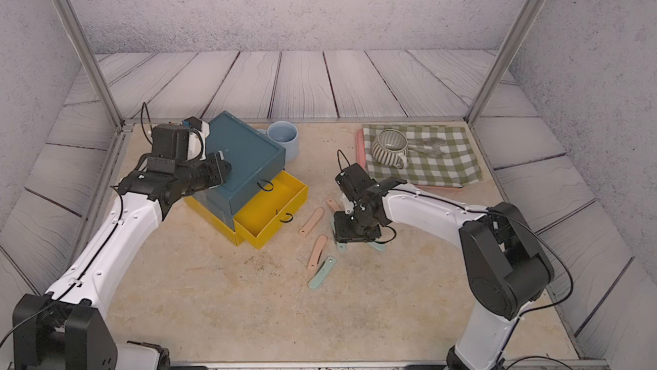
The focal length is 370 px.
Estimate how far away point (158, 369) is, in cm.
65.2
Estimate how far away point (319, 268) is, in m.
0.903
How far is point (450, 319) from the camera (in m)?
0.839
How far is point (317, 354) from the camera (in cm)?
79.0
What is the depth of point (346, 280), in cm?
89.4
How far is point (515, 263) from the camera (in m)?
0.506
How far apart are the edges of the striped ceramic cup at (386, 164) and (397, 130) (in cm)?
12.1
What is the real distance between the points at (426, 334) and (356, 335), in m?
0.152
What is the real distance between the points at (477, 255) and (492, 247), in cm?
2.5
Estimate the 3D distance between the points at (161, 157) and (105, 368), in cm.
30.8
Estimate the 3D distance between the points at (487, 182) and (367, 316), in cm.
54.8
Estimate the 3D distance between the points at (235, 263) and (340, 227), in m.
0.278
